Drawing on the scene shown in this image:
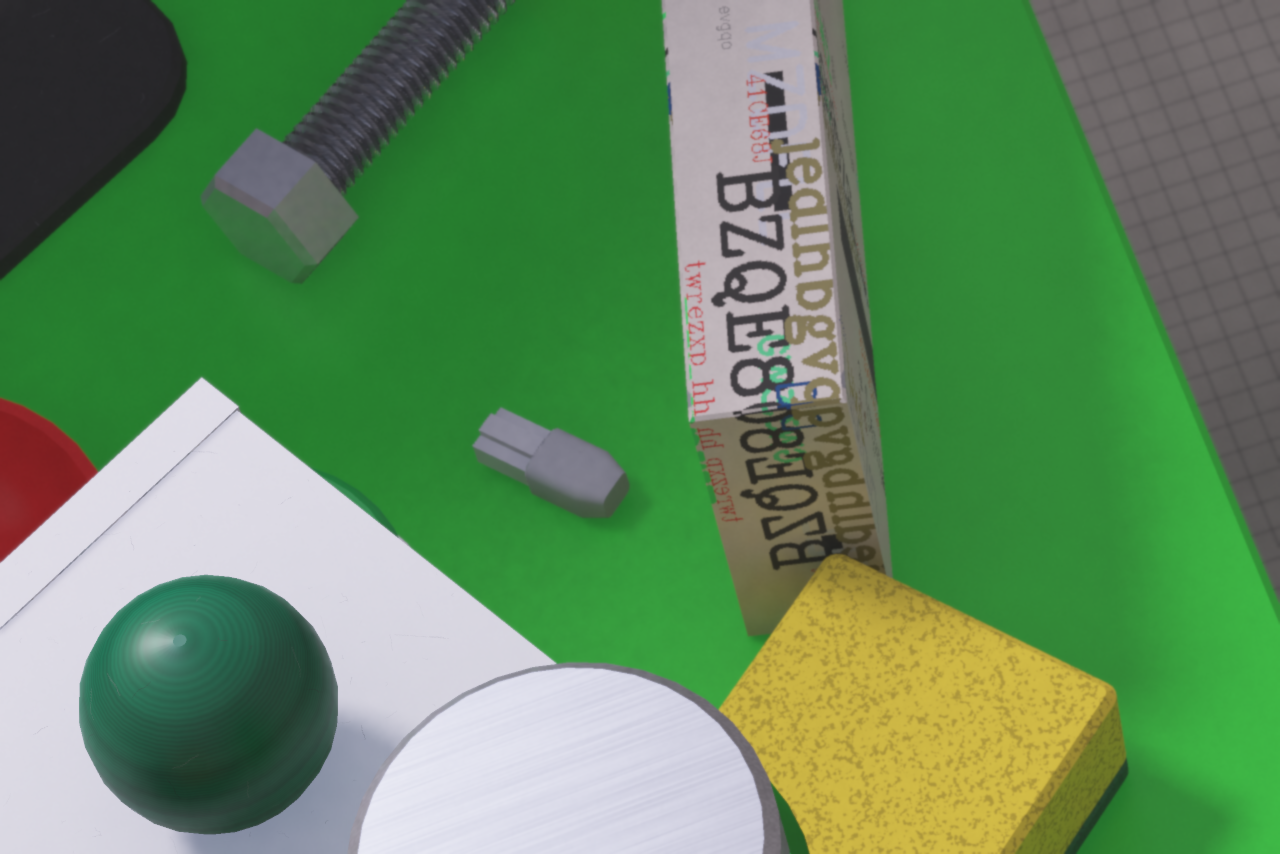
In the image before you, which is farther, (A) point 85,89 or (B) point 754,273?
(A) point 85,89

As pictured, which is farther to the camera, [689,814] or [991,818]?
[991,818]

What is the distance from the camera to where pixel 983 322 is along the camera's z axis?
1238mm

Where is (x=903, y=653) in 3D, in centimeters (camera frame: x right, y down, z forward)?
(5.6, 4.8, 115.5)

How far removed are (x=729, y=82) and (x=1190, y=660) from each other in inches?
6.31

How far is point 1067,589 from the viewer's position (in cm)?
119.8

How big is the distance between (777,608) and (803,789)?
0.210 ft

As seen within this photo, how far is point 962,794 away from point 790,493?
7.4 centimetres

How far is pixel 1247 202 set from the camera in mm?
2155

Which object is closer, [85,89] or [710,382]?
[710,382]

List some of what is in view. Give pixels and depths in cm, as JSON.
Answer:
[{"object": "bolt", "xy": [340, 138], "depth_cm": 126.6}, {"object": "ball", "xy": [208, 704], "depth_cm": 81.9}]

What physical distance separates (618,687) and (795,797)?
41.9 centimetres

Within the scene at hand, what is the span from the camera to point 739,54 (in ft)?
3.85

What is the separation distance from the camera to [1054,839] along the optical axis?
1146 millimetres

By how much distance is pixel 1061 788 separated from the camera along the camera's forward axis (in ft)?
3.73

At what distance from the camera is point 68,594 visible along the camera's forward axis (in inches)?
34.53

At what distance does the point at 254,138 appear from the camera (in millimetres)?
1258

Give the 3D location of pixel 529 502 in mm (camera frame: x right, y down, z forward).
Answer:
(-25, 17, 1231)
